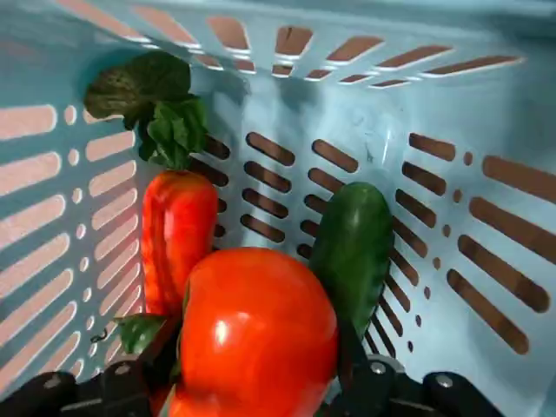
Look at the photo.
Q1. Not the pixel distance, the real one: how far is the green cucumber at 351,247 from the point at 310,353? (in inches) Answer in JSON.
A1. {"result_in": 3}

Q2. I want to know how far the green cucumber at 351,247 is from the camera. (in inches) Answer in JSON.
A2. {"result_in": 8}

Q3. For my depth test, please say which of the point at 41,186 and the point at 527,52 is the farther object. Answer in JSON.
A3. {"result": "point at 41,186"}

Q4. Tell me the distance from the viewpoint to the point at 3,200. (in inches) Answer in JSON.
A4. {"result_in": 4}

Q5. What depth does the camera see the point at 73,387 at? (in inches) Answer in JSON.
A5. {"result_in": 4}

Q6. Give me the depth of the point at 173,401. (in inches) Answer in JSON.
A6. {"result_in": 5}

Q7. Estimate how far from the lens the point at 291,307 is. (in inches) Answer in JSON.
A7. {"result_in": 5}

